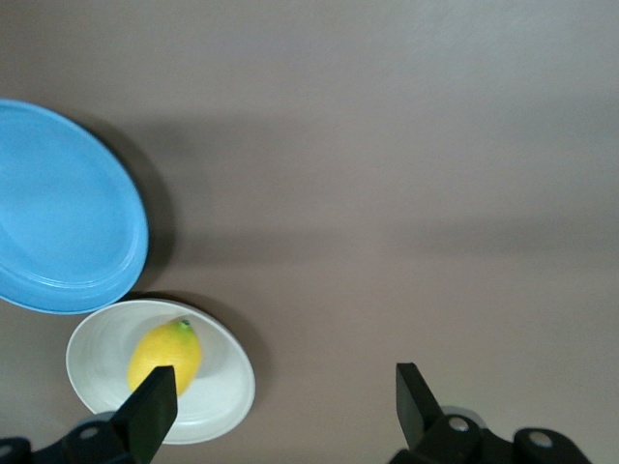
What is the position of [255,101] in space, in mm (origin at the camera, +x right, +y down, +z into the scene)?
(-44, -102, 291)

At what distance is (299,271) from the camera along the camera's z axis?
350 millimetres

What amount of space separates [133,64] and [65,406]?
15.11 inches

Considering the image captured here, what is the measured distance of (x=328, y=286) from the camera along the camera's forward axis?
35.5 centimetres

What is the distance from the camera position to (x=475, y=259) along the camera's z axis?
0.34 metres

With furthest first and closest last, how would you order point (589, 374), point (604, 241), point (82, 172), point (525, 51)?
point (589, 374), point (604, 241), point (82, 172), point (525, 51)

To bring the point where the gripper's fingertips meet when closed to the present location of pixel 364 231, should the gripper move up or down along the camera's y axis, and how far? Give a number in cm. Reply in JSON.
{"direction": "up", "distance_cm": 6.2}

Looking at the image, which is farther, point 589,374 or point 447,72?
point 589,374

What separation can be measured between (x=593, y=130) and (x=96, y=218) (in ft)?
1.35

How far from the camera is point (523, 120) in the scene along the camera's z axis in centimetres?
29.0

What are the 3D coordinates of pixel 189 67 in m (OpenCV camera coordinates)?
(-0.093, -0.126, 0.282)

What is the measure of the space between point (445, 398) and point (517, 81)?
0.32m

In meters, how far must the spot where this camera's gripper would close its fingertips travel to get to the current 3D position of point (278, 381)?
0.26

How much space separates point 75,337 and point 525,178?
430mm

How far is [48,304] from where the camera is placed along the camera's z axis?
0.34m

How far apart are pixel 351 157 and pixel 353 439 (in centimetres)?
33.1

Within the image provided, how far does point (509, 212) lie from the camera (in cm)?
32.0

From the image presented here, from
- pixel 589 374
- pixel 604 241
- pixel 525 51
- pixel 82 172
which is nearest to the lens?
pixel 525 51

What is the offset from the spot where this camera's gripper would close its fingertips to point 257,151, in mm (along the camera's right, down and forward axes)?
(-33, -127, 142)

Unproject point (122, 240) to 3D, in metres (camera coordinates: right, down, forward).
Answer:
(-0.164, 0.006, 0.323)

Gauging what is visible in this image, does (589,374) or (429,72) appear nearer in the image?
(429,72)

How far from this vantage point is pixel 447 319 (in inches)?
14.38

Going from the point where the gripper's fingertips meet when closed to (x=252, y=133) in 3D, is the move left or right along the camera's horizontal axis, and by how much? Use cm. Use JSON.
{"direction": "left", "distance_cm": 3.7}

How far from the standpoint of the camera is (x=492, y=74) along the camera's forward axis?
27.8 cm

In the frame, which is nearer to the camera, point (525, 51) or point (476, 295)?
point (525, 51)

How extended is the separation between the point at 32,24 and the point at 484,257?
407 millimetres

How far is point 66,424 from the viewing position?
0.43 meters
